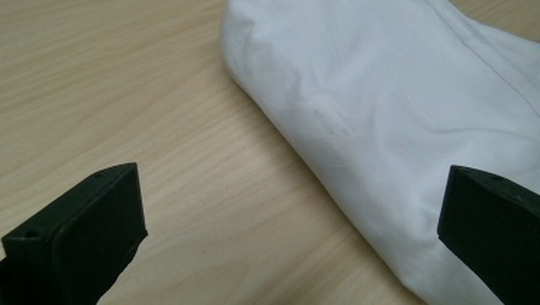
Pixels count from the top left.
Prompt: Given the point at 68,76 and the point at 265,49, return the one closer to the camera.
Response: the point at 265,49

Prompt: What's the range from the camera to the point at 34,280?
Response: about 5.5 centimetres

Prompt: Is the point at 120,42 nearer to the camera than the point at 512,20, or the other way round?
Response: the point at 120,42

Prompt: Depth of the point at 252,212 from the viewer?
Response: about 16.1 centimetres

Prompt: Has the point at 433,256 got more than 5 centimetres of space between it and the camera? Answer yes or no.
Response: yes

Prompt: How far apart, point to point, are the point at 252,212 and the point at 68,76?
Response: about 16.2 centimetres

